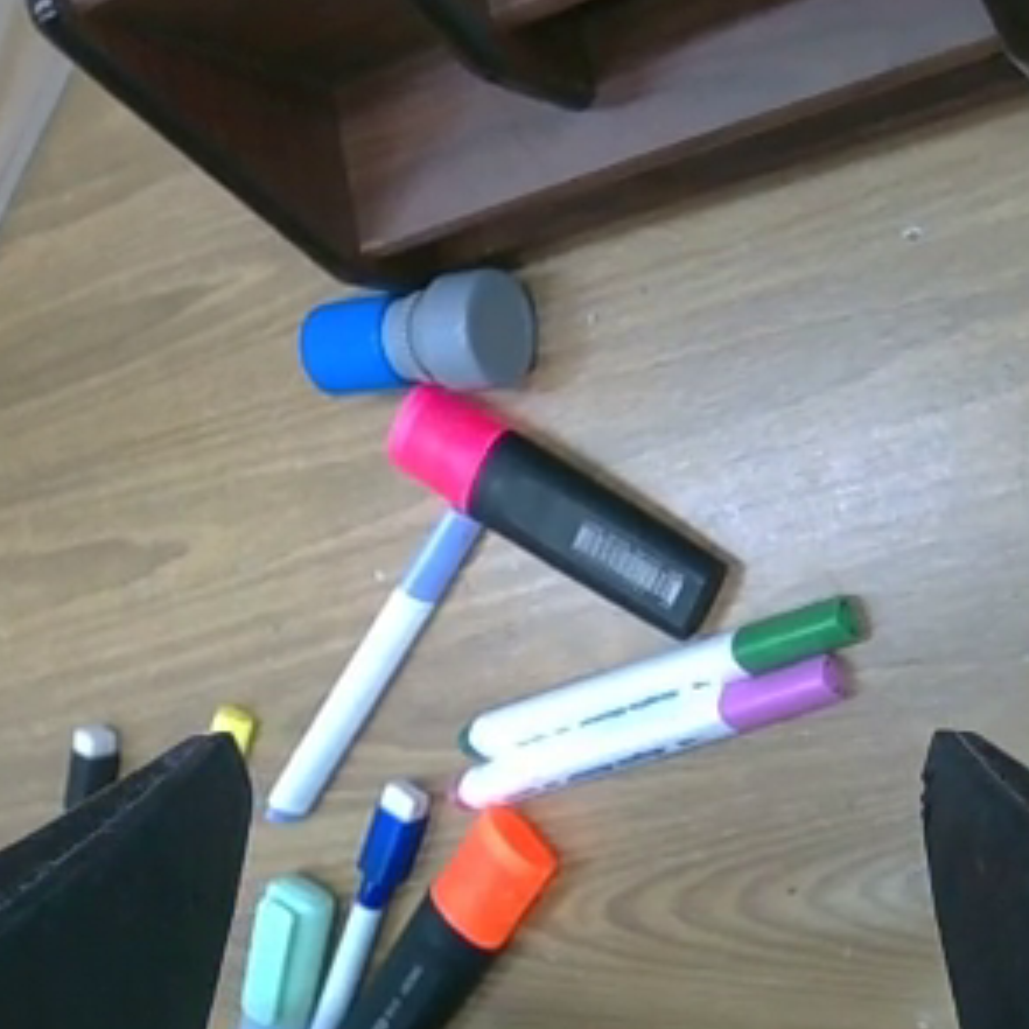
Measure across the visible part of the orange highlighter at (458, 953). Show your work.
Physical size ~ 2.6 cm
Opposite edges: (410, 921), (486, 972)
Apparent size = sqrt((486 - 410)**2 + (972 - 921)**2) = 92 px
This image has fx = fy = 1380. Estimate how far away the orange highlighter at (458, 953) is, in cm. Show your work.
Depth = focal length * physical size / apparent size = 1380 * 2.6 / 92 = 39.0 cm
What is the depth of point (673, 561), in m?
0.355
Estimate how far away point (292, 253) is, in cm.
42.8
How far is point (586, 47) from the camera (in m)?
0.319
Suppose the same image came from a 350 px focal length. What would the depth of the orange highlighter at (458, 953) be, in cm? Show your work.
Depth = focal length * physical size / apparent size = 350 * 2.6 / 92 = 9.9 cm
